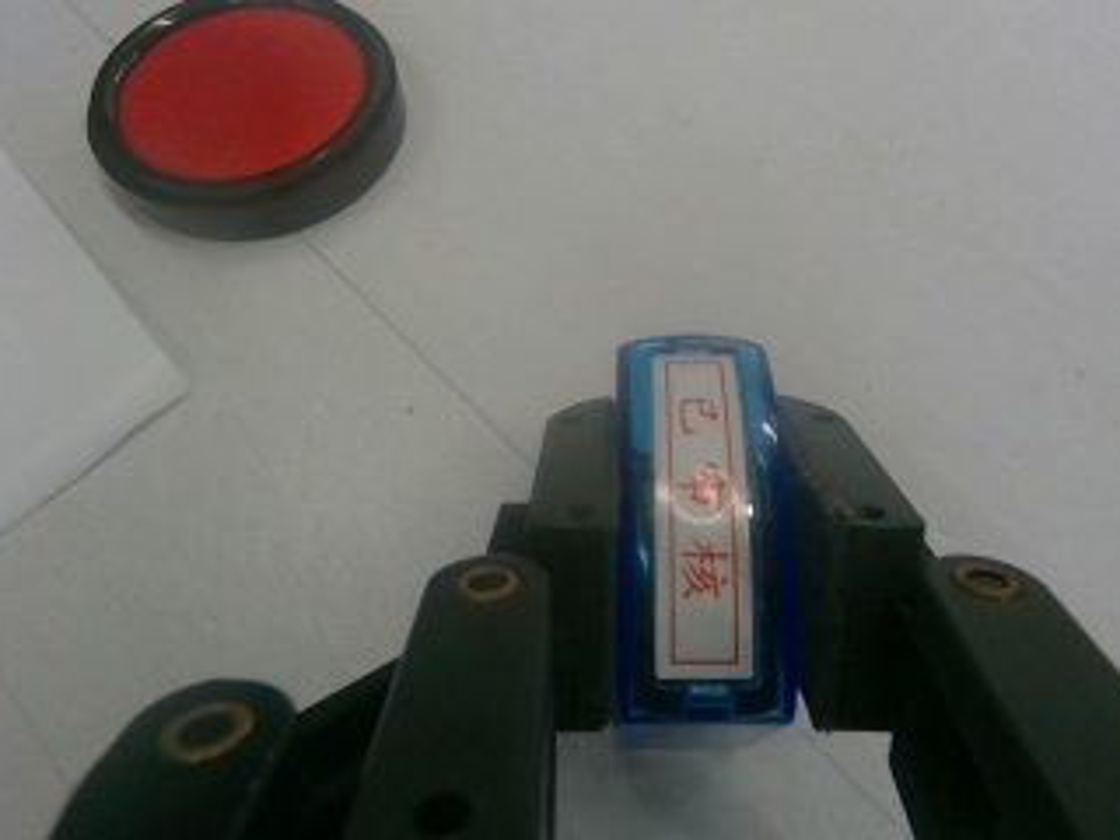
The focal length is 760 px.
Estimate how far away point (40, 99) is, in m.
0.19
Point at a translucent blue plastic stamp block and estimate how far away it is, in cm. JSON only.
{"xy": [708, 621], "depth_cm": 8.2}
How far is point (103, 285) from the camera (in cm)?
16.4
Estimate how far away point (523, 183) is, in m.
0.18
